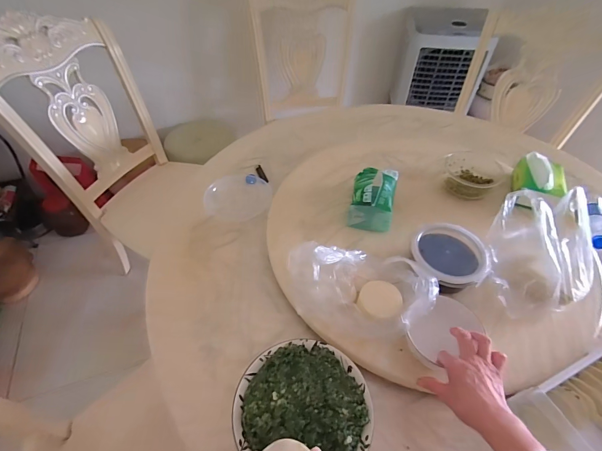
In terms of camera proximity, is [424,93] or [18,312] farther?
[424,93]

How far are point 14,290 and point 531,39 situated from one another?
237.5 cm

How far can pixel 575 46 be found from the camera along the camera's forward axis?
1.25 metres

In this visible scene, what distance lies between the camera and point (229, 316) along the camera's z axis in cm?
66.7

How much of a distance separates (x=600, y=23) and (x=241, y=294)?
157.7cm

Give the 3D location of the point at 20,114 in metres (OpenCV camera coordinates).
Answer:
(-0.883, -0.350, 1.040)

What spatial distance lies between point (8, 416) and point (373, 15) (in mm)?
2493

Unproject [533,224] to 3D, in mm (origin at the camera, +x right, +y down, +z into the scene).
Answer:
(406, -1, 578)

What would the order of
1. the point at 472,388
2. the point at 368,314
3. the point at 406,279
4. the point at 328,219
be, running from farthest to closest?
the point at 328,219 → the point at 406,279 → the point at 368,314 → the point at 472,388

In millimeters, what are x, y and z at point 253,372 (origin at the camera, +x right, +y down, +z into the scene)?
(-78, 240, 539)

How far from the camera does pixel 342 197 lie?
2.742ft

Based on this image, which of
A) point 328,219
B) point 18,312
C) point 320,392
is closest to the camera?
point 320,392

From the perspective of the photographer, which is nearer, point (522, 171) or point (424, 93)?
point (522, 171)

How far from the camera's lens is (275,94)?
170.1cm

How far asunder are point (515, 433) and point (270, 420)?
31.1cm

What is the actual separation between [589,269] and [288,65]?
1.50m

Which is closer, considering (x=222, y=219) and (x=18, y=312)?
(x=222, y=219)

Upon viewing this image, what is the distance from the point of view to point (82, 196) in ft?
4.01

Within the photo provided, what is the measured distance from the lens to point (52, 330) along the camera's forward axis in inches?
55.81

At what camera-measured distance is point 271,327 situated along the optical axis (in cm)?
66.0

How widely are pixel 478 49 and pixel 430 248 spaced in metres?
1.14

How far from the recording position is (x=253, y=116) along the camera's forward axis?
1.75 m

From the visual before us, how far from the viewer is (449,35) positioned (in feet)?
5.95
